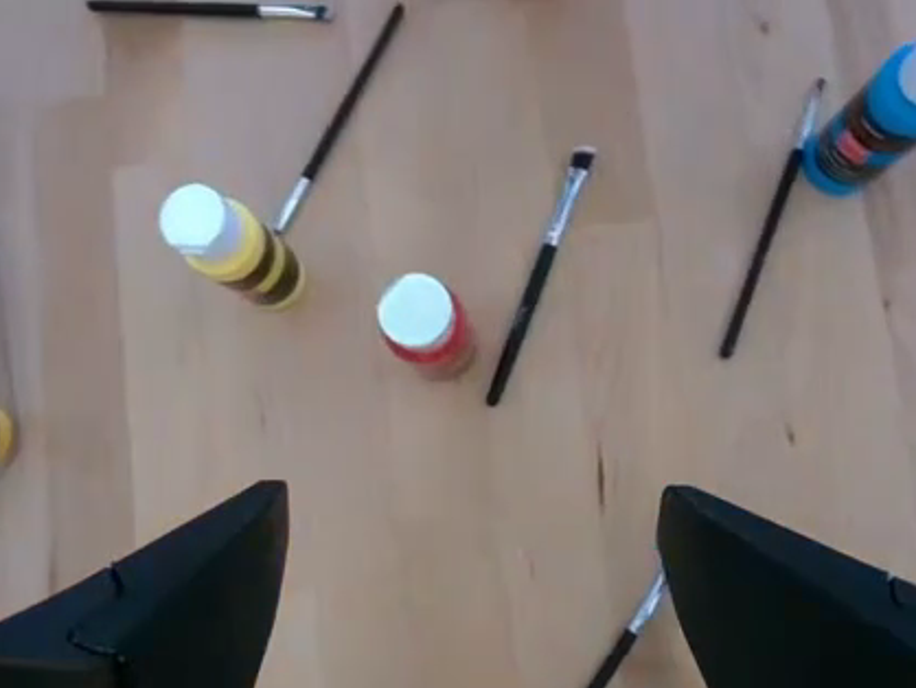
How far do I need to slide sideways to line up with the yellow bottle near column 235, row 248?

left by 80 millimetres

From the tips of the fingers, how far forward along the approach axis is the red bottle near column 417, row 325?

152 millimetres

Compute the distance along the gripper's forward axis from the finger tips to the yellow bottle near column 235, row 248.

194 millimetres

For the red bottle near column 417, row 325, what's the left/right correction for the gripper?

left by 6 millimetres

